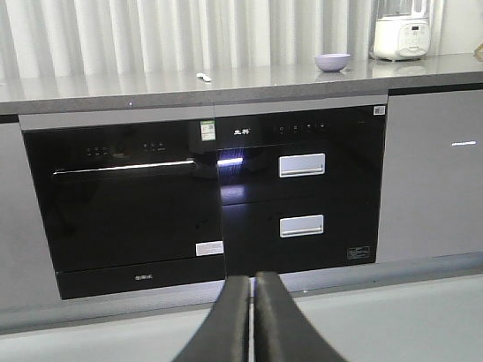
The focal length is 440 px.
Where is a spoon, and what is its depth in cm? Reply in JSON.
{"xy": [204, 78], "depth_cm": 159.3}
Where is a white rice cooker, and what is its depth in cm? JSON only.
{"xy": [403, 37], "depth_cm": 180.6}
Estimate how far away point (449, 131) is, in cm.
153.7
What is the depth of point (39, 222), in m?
1.433
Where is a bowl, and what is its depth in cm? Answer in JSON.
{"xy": [333, 61], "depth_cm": 157.4}
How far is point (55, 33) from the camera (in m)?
1.836
